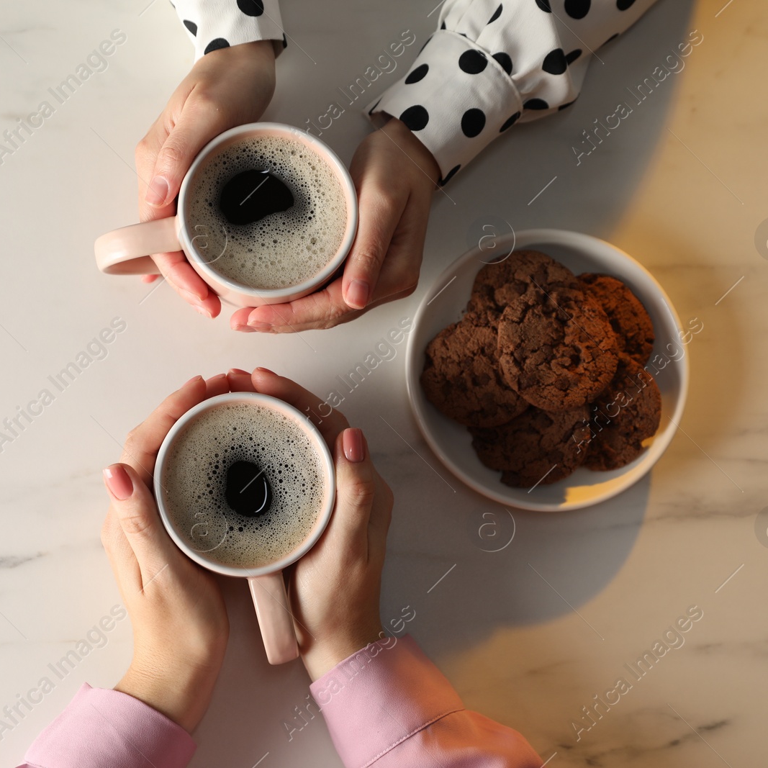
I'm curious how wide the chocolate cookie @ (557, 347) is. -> approximately 63 millimetres
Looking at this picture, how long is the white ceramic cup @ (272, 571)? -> approximately 123 millimetres
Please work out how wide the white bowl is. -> approximately 157 millimetres
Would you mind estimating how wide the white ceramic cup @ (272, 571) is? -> approximately 71 millimetres
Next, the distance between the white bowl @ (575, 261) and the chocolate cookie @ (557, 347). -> approximately 64 millimetres
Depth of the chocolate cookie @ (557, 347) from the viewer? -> approximately 444 millimetres
